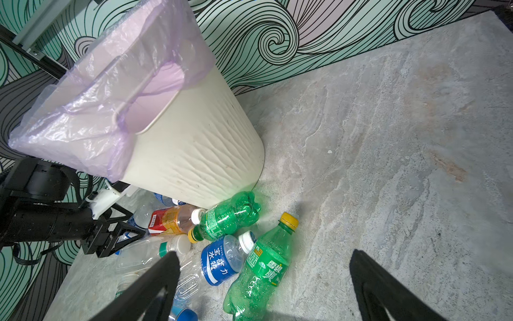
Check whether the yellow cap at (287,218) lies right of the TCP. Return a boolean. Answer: True
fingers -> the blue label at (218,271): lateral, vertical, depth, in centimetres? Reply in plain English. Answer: 7.1 cm left, 19.6 cm down and 12.2 cm forward, relative to the hand.
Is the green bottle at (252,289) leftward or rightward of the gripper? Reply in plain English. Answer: Left!
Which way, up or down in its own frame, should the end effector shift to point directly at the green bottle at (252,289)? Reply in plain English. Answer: For pointing at the green bottle at (252,289), the required vertical shift in the gripper's own frame is down.
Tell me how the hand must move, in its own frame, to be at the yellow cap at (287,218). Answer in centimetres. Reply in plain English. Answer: The fingertips will meet the yellow cap at (287,218) after a gripper-frame move of 4.1 cm right, 12.6 cm down and 15.7 cm forward.
